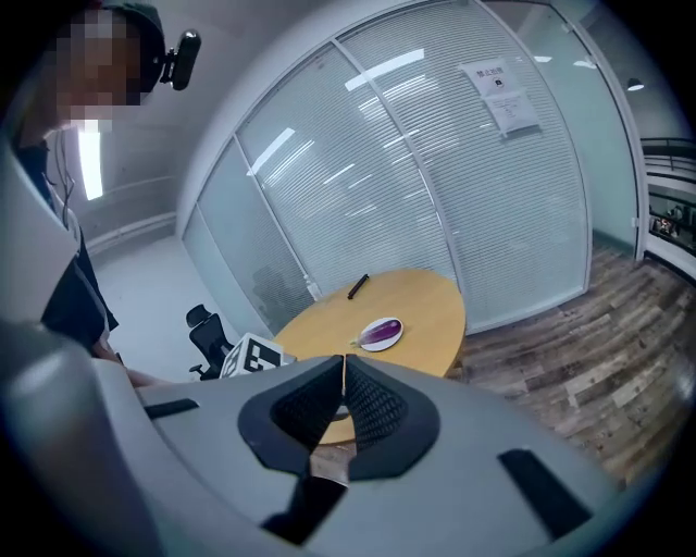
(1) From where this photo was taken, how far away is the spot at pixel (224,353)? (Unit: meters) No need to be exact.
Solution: 1.54 metres
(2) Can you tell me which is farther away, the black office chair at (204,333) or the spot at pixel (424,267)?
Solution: the black office chair at (204,333)
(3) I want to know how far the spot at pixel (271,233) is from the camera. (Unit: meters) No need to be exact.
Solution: 1.32 metres
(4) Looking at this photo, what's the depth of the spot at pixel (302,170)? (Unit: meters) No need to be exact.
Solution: 1.01 metres
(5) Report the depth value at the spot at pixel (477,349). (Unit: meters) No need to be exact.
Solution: 0.94 metres
